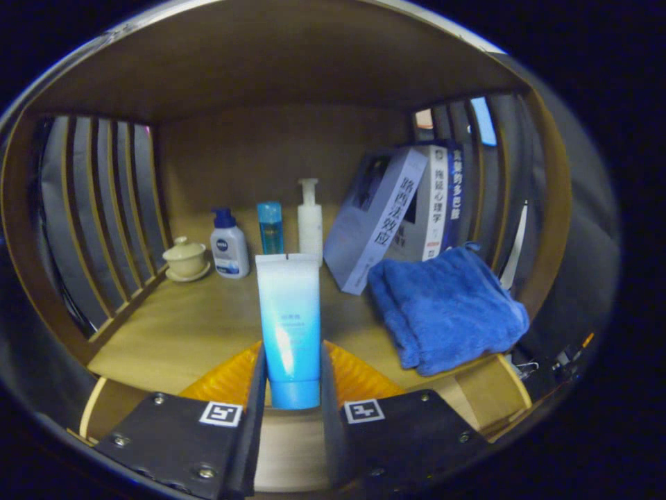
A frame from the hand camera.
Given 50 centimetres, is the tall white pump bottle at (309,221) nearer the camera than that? Yep
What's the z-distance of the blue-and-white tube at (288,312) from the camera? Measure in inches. Approximately 4.9 inches
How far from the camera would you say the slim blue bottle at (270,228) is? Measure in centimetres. Approximately 36.0 centimetres
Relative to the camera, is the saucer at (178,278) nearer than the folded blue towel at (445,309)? Nope
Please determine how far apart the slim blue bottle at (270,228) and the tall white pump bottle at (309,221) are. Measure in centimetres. Approximately 6.9 centimetres
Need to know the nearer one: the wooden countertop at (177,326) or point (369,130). The wooden countertop at (177,326)
